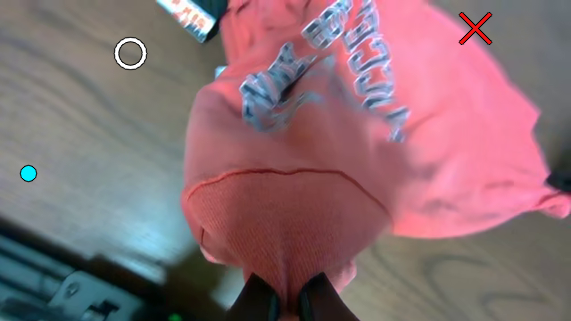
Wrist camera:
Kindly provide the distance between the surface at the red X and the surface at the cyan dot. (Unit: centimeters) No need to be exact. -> Roughly 57 centimetres.
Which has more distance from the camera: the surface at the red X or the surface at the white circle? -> The surface at the red X is the farther one.
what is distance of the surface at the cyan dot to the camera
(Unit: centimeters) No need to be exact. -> Around 27 centimetres.
